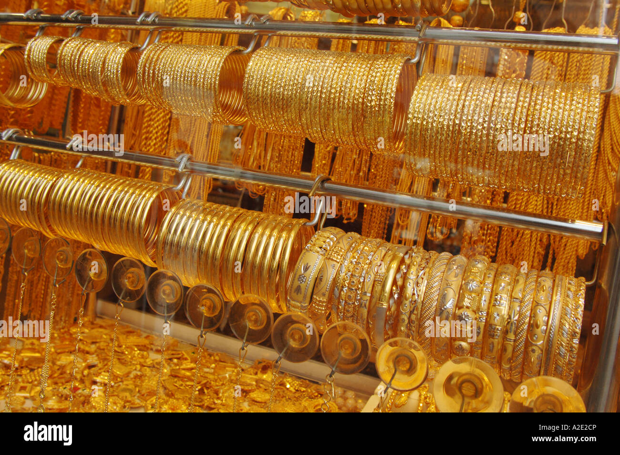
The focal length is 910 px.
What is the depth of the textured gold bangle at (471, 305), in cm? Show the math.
Endpoints: (476, 255), (458, 356)
Real span: about 6.0 cm
Apparent span = sqrt((476 - 458)^2 + (356 - 255)^2) = 103 px
Depth = focal length * real span / apparent span = 910 * 6.0 / 103 = 53.0 cm
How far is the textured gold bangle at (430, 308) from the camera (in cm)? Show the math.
Endpoints: (444, 252), (422, 348)
Real span: about 5.9 cm
Apparent span = sqrt((444 - 422)^2 + (348 - 252)^2) = 98 px
Depth = focal length * real span / apparent span = 910 * 5.9 / 98 = 54.8 cm
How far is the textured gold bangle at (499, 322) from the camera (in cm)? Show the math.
Endpoints: (508, 264), (488, 362)
Real span: about 5.8 cm
Apparent span = sqrt((508 - 488)^2 + (362 - 264)^2) = 100 px
Depth = focal length * real span / apparent span = 910 * 5.8 / 100 = 52.8 cm
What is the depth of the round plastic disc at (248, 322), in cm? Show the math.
Endpoints: (250, 294), (250, 344)
Real span: about 3.2 cm
Apparent span = 344 - 294 = 50 px
Depth = focal length * real span / apparent span = 910 * 3.2 / 50 = 58.2 cm
